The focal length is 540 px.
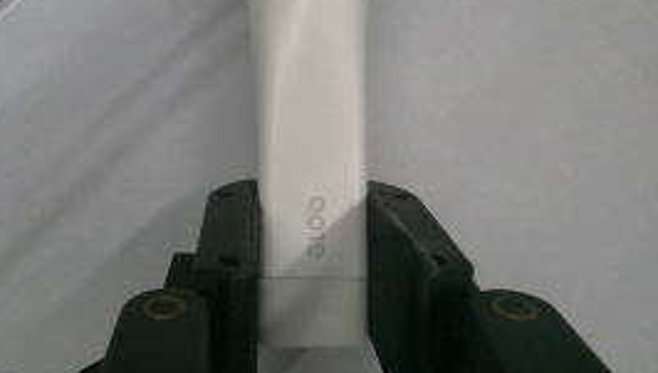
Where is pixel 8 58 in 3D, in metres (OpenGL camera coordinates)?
(-0.071, 0.028, -0.113)

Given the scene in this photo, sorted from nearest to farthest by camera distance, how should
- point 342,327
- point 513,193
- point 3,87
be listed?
point 342,327
point 3,87
point 513,193

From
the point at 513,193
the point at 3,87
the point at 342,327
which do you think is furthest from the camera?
the point at 513,193

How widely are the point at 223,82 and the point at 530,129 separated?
0.245 ft

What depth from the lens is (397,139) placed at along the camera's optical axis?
0.423ft

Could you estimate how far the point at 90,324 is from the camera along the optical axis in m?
0.105

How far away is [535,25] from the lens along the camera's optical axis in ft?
0.472

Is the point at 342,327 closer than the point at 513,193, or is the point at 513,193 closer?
the point at 342,327

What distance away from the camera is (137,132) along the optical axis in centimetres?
11.6

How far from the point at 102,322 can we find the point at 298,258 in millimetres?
48

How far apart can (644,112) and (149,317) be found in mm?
135

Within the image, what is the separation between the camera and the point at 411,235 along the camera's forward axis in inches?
3.10

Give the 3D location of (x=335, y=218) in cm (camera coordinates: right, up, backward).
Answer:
(0.1, -0.5, -9.0)

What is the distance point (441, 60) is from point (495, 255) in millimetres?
49

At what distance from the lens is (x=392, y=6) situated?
0.447 feet

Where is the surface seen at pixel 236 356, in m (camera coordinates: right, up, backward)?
(-0.013, -0.024, -0.072)

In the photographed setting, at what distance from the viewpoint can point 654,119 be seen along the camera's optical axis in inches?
5.72

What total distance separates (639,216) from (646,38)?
0.047m

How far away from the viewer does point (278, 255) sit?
0.289 feet

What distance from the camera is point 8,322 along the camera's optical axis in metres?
0.101

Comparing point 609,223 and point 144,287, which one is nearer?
point 144,287

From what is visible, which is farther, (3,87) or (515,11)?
(515,11)
